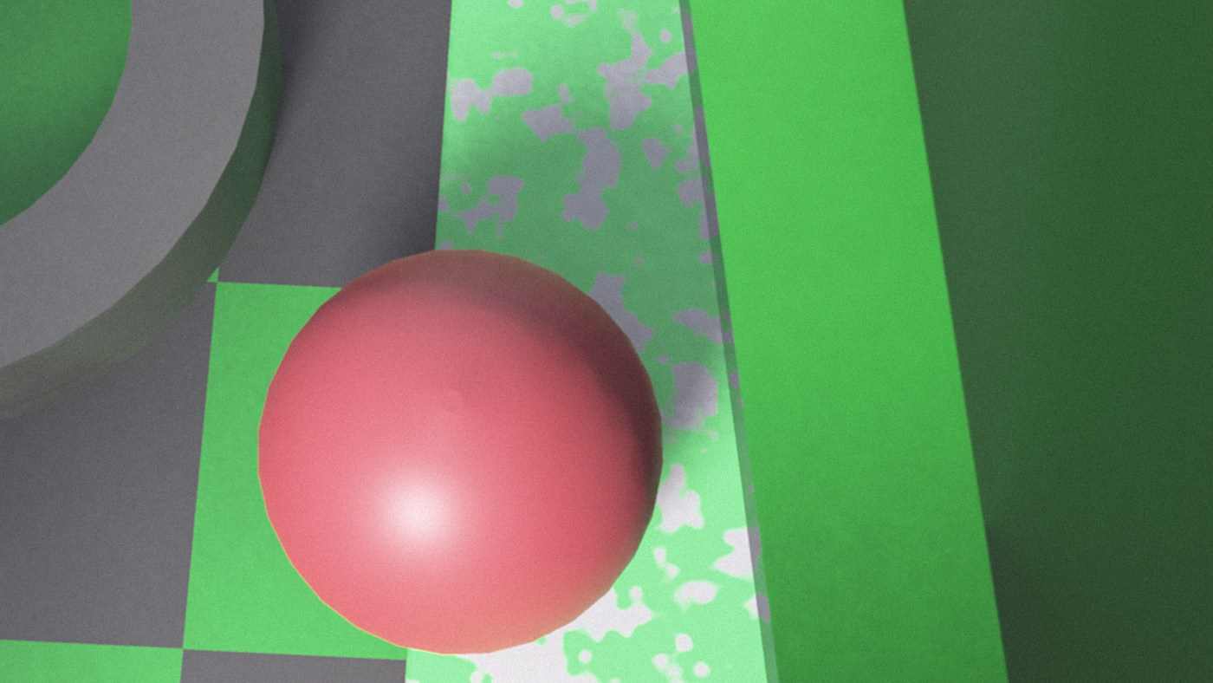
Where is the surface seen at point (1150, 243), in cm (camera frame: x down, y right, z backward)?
(-3.1, 17.2, -79.4)

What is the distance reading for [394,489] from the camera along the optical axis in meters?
0.326

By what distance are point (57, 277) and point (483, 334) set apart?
0.237 feet

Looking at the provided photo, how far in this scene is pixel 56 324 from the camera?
1.190 feet

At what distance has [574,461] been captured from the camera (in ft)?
1.084

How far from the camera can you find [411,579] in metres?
0.331

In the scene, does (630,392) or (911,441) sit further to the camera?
(911,441)

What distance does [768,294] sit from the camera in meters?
1.162

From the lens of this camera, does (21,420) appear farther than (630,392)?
Yes

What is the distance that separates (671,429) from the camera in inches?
15.14

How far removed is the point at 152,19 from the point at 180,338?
1.93 inches

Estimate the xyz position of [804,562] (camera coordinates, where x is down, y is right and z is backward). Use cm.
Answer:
(9.9, 8.9, -112.8)

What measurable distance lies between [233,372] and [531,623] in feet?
0.241

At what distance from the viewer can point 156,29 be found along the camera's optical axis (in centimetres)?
37.5

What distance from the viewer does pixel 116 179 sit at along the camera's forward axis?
0.369m

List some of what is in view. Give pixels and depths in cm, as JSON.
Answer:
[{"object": "ball", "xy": [460, 452], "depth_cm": 32.5}]

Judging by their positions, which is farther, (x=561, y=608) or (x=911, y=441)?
(x=911, y=441)

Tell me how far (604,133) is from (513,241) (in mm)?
23
